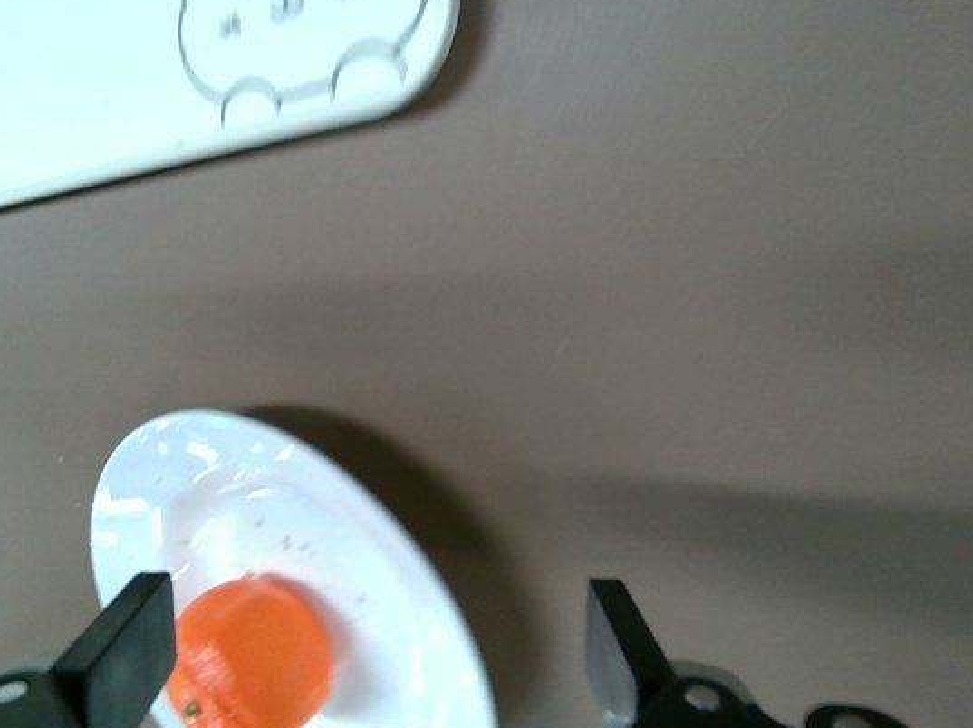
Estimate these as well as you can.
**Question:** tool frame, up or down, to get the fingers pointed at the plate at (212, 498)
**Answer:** down

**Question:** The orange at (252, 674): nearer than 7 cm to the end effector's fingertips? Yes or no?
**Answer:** no

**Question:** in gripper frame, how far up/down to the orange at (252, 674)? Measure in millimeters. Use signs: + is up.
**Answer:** -88

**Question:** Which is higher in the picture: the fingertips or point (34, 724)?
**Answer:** the fingertips

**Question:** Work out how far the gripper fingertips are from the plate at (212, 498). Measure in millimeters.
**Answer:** 193

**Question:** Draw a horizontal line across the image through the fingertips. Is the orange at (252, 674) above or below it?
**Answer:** below

